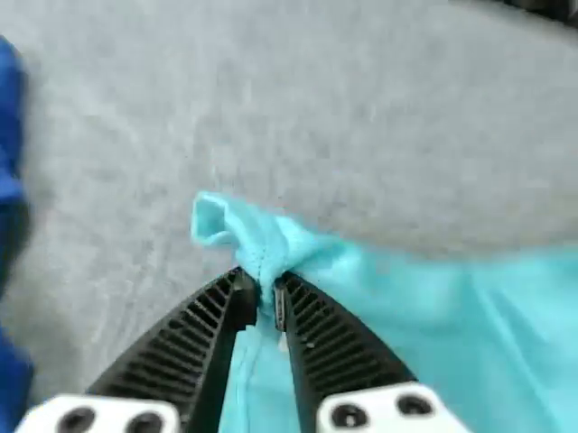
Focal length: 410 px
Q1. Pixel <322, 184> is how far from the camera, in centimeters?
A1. The camera is 29.8 centimeters from pixel <322, 184>.

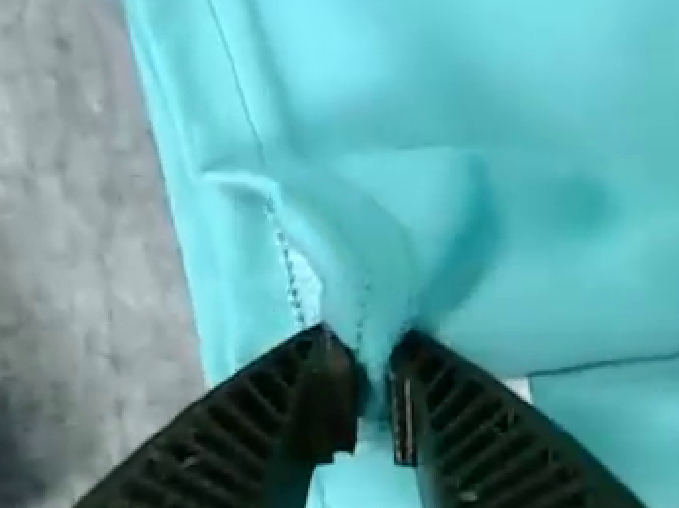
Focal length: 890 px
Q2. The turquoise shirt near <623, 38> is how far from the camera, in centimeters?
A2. The camera is 14.4 centimeters from the turquoise shirt near <623, 38>.

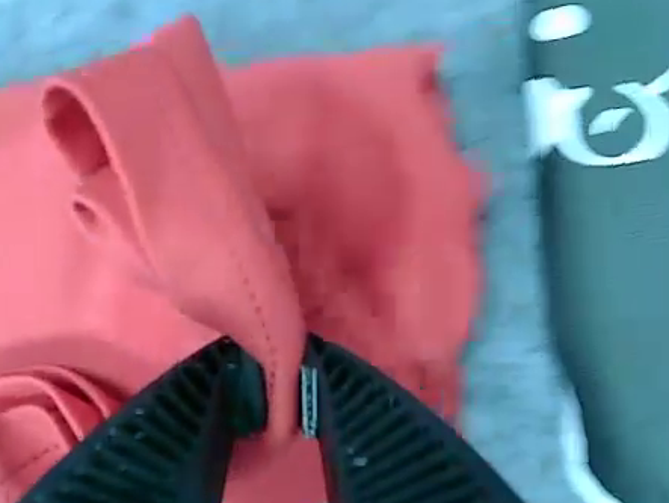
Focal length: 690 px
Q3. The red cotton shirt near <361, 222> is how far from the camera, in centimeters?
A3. The camera is 18.6 centimeters from the red cotton shirt near <361, 222>.

